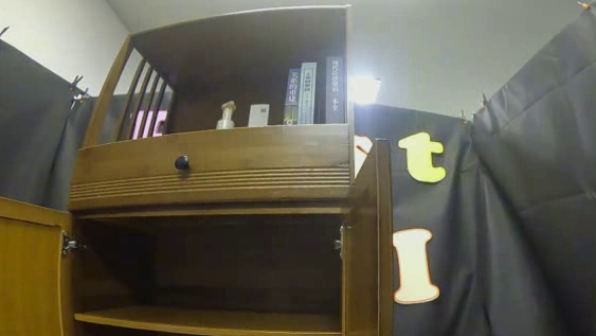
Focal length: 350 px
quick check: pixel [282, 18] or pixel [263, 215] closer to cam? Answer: Pixel [263, 215]
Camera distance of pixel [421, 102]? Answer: 169.0 centimetres
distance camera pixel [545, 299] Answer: 76.1 centimetres
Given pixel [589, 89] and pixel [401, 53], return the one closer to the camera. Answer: Pixel [589, 89]
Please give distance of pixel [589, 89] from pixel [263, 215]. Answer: 93.1 centimetres
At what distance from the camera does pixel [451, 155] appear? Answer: 152.0 centimetres
